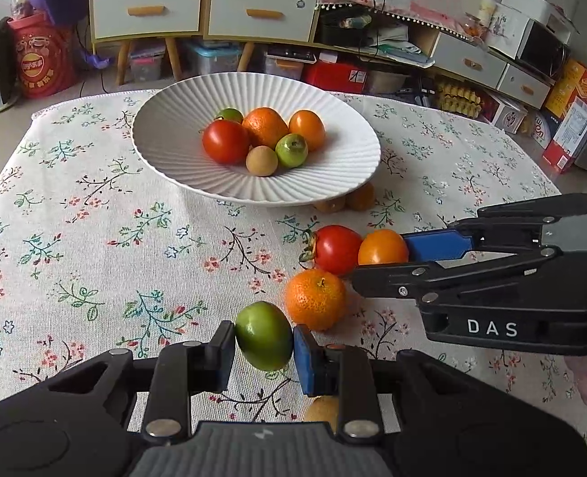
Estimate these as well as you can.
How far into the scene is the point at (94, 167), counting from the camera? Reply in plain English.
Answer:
In camera coordinates, the point at (94, 167) has a depth of 0.256 meters.
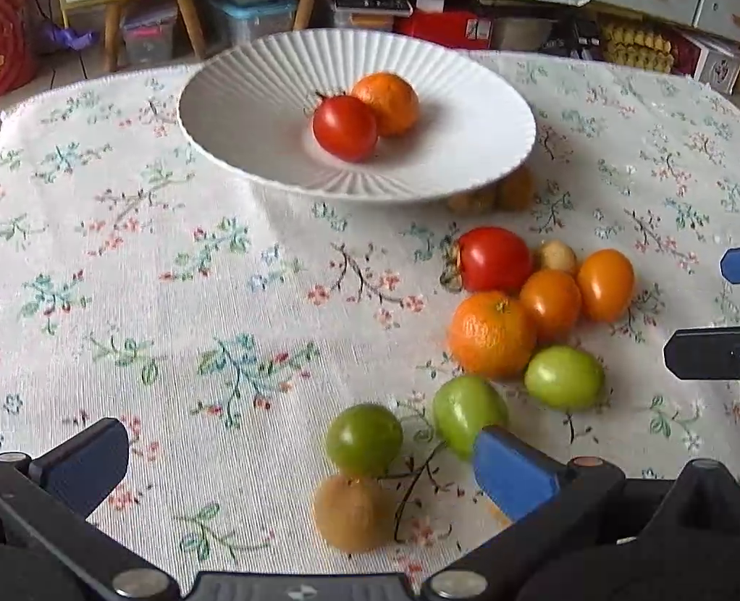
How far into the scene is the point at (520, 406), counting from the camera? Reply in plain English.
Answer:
In camera coordinates, the point at (520, 406) has a depth of 0.217 meters.
